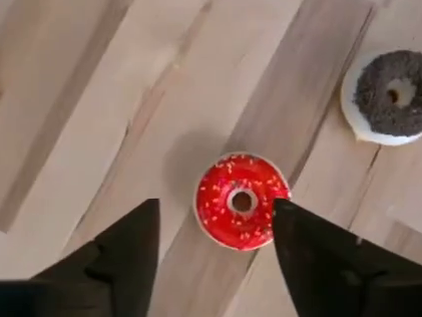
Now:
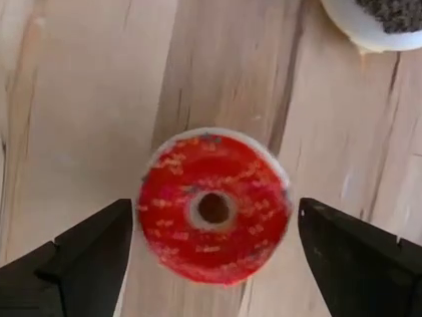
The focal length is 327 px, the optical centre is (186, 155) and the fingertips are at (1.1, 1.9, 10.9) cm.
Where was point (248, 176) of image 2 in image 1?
[268, 183]
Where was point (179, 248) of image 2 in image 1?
[217, 217]
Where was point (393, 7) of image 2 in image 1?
[377, 118]
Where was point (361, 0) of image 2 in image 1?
[361, 110]
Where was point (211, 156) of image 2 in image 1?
[250, 167]
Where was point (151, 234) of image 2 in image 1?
[203, 205]
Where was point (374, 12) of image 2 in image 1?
[367, 118]
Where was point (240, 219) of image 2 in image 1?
[257, 209]
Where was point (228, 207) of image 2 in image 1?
[251, 202]
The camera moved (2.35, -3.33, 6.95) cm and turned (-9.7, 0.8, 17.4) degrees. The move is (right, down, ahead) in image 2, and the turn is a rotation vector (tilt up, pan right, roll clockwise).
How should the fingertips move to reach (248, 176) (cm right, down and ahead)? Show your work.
In image 1: (268, 183)
Lens distortion: small
With the camera's turn undone = (268, 183) rotated by (9.7, -0.8, -17.4) degrees = (260, 103)
Parallax in y = 103 - 176 = -73 px
Pixels from centre = 103 - 155 = -52 px
Depth = (focal length * move down - pixels from centre * move ahead) / parallax = (327 * (-3.33) - (-52) * 6.95) / (-73) = (-1088.91 - (-361.4)) / (-73) = -727.51 / (-73) = 10.0 cm
Right of the camera = (x - centre x) * depth / focal length = (248 - 186) * 10.0 / 327 = 1.9 cm
Down from the camera = (y - centre y) * depth / focal length = (176 - 155) * 10.0 / 327 = 0.6 cm
Offset = (right, down, depth) - fingertips = (1.9, 0.6, 10.0) - (1.1, 1.9, 10.9) = (0.8, -1.3, -0.9) cm
Between the fingers? maybe
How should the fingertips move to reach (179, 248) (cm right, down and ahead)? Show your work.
In image 1: (217, 217)
Lens distortion: small
With the camera's turn undone = (217, 217) rotated by (9.7, -0.8, -17.4) degrees = (221, 151)
Parallax in y = 151 - 248 = -97 px
Pixels from centre = 151 - 155 = -4 px
Depth = (focal length * move down - pixels from centre * move ahead) / parallax = (327 * (-3.33) - (-4) * 6.95) / (-97) = (-1088.91 - (-27.8)) / (-97) = -1061.11 / (-97) = 10.9 cm
Right of the camera = (x - centre x) * depth / focal length = (179 - 186) * 10.9 / 327 = -0.2 cm
Down from the camera = (y - centre y) * depth / focal length = (248 - 155) * 10.9 / 327 = 3.1 cm
Offset = (right, down, depth) - fingertips = (-0.2, 3.1, 10.9) - (1.1, 1.9, 10.9) = (-1.3, 1.2, 0.0) cm
Between the fingers? maybe
